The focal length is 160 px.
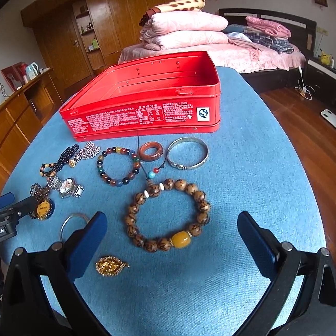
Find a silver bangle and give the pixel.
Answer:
(188, 152)

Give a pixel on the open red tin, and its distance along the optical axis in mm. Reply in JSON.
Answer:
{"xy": [146, 103], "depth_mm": 180}

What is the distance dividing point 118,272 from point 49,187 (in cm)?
16.5

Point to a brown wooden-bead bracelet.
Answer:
(169, 214)

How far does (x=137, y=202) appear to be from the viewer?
0.147 meters

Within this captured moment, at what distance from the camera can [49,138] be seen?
29.9 cm

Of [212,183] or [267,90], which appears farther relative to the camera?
[267,90]

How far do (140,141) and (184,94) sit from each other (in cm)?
8.9

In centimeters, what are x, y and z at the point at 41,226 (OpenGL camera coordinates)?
(-17.4, -7.9, -15.5)

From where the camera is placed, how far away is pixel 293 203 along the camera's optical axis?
0.396 feet

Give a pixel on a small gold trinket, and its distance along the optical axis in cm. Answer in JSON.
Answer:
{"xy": [111, 266], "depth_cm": 11.5}

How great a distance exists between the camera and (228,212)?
133 mm

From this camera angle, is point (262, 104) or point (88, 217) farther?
point (262, 104)

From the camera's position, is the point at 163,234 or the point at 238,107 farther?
the point at 238,107

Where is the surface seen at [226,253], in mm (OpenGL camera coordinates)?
(47, -70, -110)

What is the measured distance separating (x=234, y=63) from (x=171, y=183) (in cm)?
117.0

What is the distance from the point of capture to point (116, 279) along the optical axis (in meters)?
0.110

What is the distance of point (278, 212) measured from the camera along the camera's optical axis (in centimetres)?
12.0

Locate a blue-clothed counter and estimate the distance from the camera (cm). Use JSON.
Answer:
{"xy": [262, 181], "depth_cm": 14.4}

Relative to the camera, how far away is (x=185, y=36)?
33.62 inches

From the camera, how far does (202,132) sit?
20.3 centimetres

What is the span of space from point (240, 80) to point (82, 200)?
39.8cm

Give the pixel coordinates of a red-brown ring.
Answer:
[150,151]
